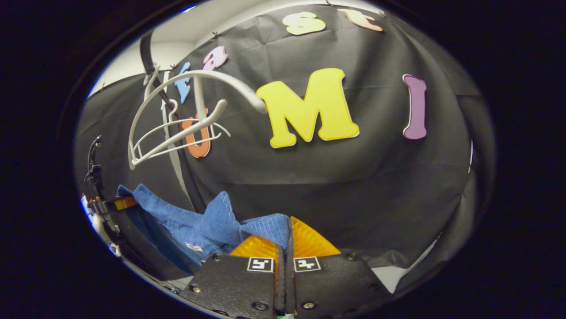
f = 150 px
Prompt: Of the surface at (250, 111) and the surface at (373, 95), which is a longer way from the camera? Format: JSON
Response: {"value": "surface at (250, 111)"}

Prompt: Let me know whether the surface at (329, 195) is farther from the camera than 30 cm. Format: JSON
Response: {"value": true}

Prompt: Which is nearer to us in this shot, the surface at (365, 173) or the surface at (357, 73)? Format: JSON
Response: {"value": "surface at (357, 73)"}

